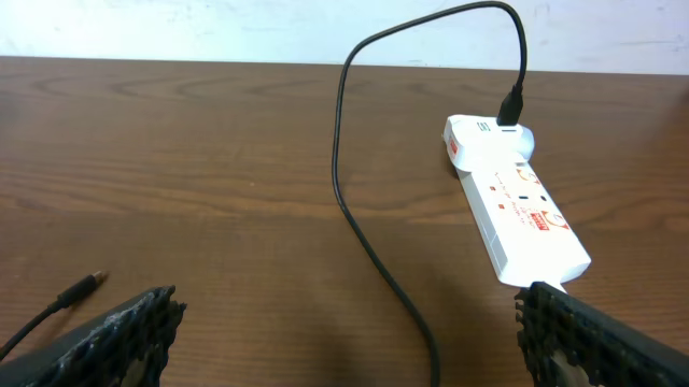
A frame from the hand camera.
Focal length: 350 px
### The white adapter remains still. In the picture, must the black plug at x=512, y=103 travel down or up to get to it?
Down.

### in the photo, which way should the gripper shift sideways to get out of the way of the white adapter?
Left.

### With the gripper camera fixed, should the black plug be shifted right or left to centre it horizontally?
Left.

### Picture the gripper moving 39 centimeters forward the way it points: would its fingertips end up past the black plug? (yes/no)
Yes.

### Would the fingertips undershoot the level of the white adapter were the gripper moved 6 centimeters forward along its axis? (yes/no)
Yes.

